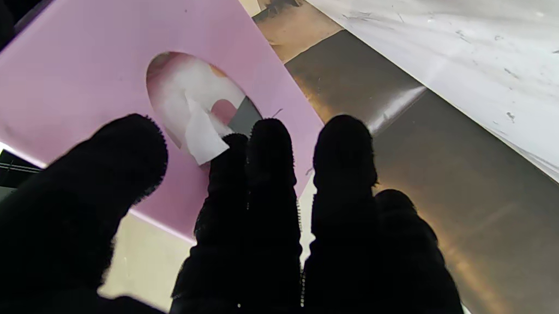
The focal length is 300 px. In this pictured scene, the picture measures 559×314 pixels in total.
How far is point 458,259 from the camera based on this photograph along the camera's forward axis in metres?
0.399

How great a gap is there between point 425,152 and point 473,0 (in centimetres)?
29.3

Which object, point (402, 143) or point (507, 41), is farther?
point (402, 143)

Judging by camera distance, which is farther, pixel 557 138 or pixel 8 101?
pixel 557 138

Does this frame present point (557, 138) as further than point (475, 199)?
No

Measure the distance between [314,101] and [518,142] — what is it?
0.317m

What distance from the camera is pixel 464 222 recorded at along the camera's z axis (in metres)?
0.409

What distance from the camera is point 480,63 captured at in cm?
26.9

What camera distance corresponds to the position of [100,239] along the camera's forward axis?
0.065 metres

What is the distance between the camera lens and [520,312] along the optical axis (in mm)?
360

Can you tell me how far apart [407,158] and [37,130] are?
46.5cm

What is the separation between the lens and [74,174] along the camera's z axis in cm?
6.5

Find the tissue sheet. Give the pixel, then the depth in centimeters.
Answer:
[202,136], 14.0 centimeters

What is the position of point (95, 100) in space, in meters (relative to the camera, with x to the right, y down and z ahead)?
(-0.068, -0.021, 0.106)

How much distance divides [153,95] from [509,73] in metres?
0.271

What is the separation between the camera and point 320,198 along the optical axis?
0.095m

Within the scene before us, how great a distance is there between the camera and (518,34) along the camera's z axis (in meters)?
0.192

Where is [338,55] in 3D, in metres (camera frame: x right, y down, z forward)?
(0.113, -0.195, 0.582)
